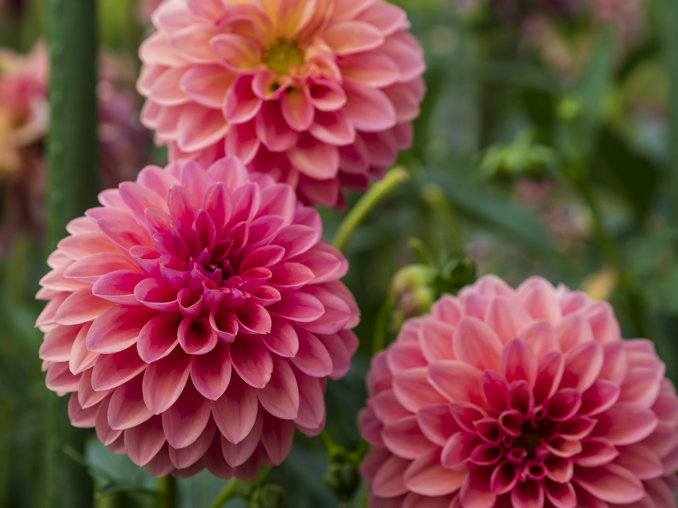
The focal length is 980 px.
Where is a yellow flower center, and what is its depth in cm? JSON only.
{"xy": [283, 57], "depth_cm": 32.6}
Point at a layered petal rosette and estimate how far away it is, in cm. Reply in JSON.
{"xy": [196, 318], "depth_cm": 27.6}
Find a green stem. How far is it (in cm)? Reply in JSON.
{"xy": [368, 204], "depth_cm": 37.6}
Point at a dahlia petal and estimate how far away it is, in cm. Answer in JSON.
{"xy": [97, 267], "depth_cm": 27.4}
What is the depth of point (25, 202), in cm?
50.3
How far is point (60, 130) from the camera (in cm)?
34.7
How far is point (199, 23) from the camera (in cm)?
30.9
